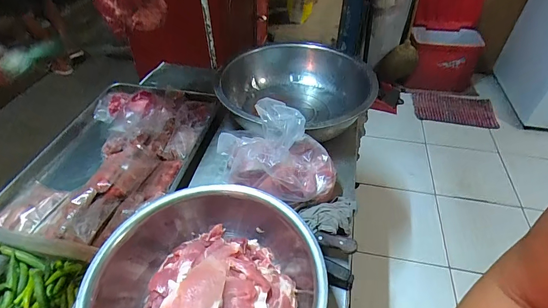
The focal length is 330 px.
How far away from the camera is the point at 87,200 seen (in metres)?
0.69

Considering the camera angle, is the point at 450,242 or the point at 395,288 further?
the point at 450,242

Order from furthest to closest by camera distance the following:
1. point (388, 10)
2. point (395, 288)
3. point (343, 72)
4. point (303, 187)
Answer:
1. point (388, 10)
2. point (395, 288)
3. point (343, 72)
4. point (303, 187)

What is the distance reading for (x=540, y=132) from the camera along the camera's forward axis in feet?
6.24

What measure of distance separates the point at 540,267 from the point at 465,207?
1517 mm

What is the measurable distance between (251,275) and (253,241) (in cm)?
13.5

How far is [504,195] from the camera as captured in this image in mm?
1616

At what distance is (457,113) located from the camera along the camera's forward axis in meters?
2.05

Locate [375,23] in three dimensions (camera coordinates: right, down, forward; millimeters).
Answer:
(582, -753, 1871)

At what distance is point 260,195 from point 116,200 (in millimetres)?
321

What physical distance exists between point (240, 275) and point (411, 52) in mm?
2185

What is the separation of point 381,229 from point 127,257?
124.0 cm

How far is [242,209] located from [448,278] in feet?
3.50

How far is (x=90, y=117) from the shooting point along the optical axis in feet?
3.08

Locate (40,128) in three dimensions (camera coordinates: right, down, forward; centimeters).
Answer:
(-121.6, -13.2, 170.4)

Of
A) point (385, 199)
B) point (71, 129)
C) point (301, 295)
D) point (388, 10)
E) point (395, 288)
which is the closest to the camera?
point (301, 295)

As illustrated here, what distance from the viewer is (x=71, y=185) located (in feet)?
2.65

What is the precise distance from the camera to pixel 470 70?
2350 millimetres

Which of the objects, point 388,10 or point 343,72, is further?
point 388,10

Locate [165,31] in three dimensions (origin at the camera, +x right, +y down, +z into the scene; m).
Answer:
(-0.380, -0.429, 1.141)

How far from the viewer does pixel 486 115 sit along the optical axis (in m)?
2.02

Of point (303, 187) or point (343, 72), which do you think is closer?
point (303, 187)

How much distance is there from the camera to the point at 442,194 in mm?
1601
